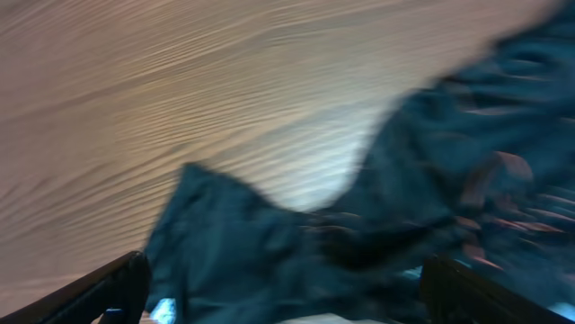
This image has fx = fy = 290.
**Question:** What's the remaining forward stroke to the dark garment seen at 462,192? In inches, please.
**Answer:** The dark garment seen at 462,192: 5.7in.

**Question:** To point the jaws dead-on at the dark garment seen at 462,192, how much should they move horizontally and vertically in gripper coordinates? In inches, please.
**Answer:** It's 6.0in right and 2.2in down in the gripper's frame.

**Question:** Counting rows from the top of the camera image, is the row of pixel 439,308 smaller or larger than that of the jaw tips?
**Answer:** The row number is larger for pixel 439,308.

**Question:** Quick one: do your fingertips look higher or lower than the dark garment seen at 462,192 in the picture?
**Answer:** In the picture, the fingertips appear lower than the dark garment seen at 462,192.

